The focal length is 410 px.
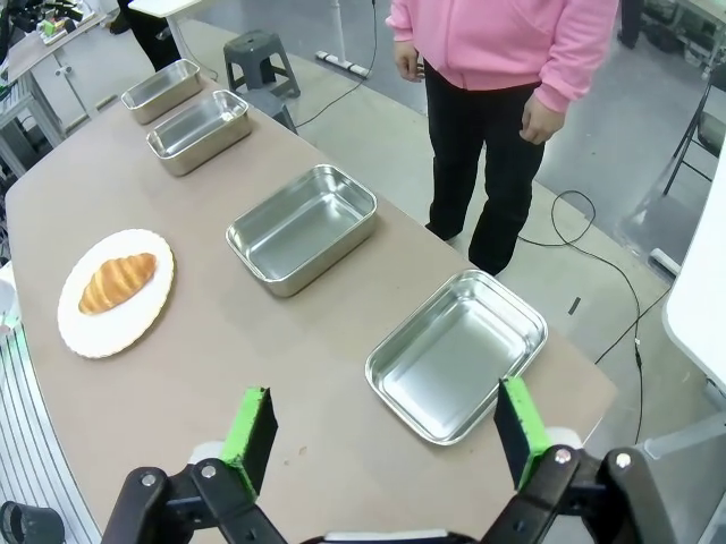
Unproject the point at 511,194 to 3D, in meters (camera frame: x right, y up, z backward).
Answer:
(0.415, 0.242, -1.087)

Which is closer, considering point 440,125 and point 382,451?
point 382,451

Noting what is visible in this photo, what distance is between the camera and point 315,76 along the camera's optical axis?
245.1 cm

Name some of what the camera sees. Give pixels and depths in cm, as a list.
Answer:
- container (454,351): 46.4 cm

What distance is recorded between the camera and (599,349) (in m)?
1.345

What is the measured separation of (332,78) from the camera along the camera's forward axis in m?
2.408

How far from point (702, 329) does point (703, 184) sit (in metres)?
2.044

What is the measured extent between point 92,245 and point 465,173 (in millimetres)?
1082

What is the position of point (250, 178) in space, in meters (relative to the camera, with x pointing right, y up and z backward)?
(-0.188, 0.169, -0.647)

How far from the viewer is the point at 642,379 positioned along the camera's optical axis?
1.258m

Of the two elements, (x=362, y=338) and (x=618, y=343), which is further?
(x=618, y=343)

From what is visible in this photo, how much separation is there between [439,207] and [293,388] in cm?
113.0

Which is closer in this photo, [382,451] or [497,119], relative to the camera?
[382,451]

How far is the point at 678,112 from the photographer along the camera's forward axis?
207.0cm

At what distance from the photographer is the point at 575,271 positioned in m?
1.530

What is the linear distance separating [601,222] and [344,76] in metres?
1.771

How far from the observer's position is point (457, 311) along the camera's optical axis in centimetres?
48.3

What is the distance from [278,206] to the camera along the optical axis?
1.844 ft
